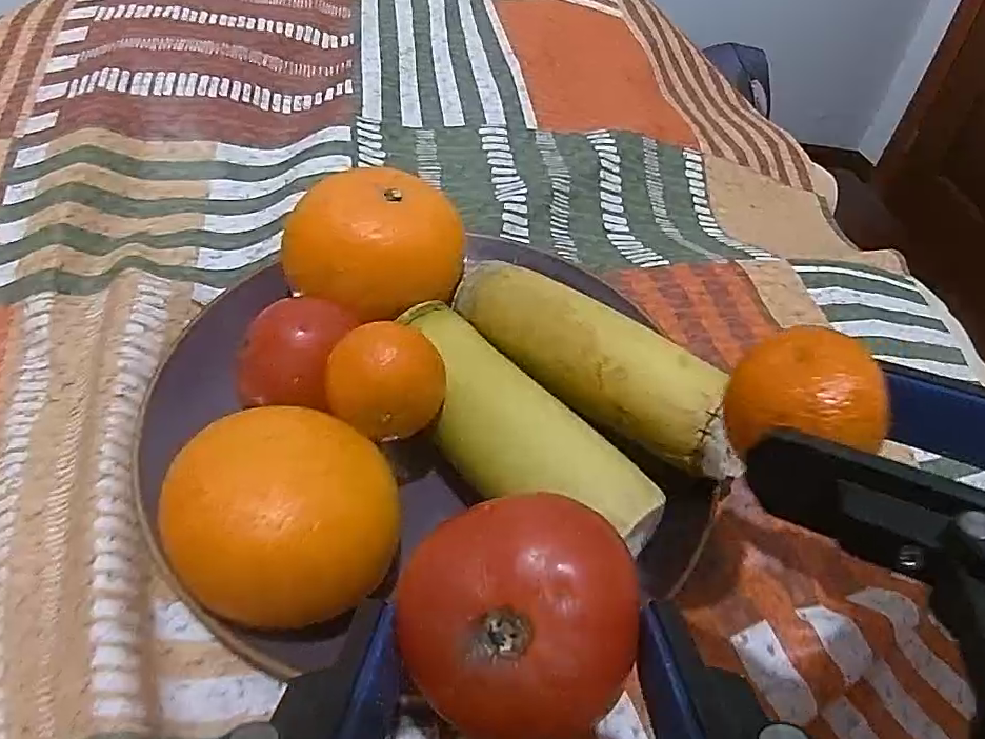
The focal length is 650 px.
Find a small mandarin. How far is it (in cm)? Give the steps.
Position in the image: (385, 381)
Endpoints: (324, 382), (446, 382)
Size in the image = 446 - 324 = 122 px
Actual size ≈ 3.4 cm
Depth = focal length · actual size / size in the image = 650 · 3.4 / 122 = 18.1 cm
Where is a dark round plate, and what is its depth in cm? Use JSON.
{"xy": [185, 384], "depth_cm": 19.6}
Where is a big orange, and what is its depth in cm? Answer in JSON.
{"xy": [280, 518], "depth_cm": 14.0}
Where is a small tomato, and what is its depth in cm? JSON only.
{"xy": [293, 347], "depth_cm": 18.1}
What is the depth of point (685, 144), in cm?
37.1
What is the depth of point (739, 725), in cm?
7.9
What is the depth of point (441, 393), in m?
0.18
